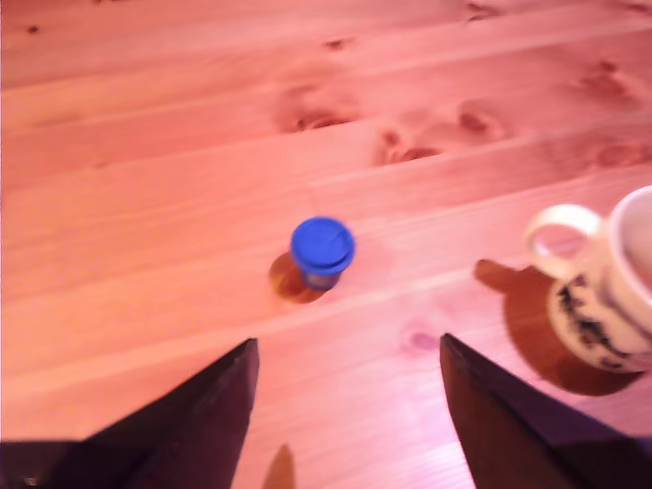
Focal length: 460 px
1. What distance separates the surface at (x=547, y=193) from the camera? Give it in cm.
33.2 cm
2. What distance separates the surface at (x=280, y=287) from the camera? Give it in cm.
28.6 cm
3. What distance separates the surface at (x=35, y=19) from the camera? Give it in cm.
39.5 cm
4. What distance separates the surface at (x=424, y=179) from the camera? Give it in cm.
33.2 cm
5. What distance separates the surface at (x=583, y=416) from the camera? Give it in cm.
8.3 cm
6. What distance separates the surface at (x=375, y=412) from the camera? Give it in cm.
25.3 cm
